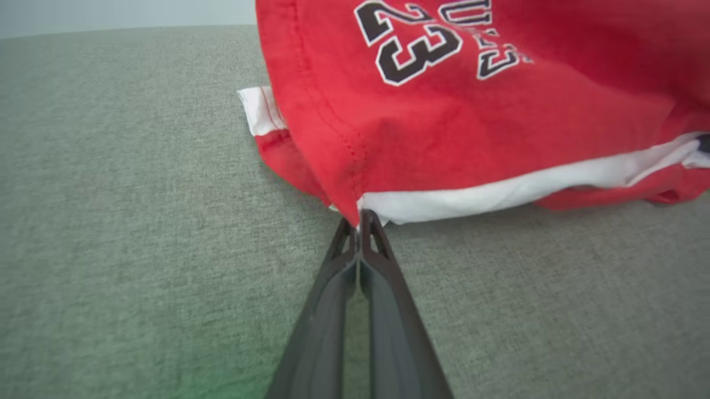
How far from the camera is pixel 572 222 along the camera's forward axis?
0.411 ft

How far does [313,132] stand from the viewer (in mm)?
96

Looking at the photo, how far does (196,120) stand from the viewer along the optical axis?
0.461 ft

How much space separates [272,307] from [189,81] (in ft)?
0.493

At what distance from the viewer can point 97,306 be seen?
0.083 metres

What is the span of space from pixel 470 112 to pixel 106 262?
14.0 cm

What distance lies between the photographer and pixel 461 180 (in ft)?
0.322

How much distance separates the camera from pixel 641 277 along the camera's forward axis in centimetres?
11.4

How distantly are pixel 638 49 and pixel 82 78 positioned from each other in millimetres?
302

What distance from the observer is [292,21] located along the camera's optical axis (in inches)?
4.17

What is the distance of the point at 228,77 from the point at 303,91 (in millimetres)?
98

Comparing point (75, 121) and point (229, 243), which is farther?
point (75, 121)

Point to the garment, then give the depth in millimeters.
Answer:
(471, 122), 97 millimeters

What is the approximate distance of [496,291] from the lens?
10.2 centimetres

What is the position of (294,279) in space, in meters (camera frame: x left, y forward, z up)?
(0.020, 0.095, -0.031)

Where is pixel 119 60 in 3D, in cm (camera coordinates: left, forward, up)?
(16.2, 18.1, 9.2)

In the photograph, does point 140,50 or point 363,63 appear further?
point 140,50

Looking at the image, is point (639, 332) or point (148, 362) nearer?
point (148, 362)
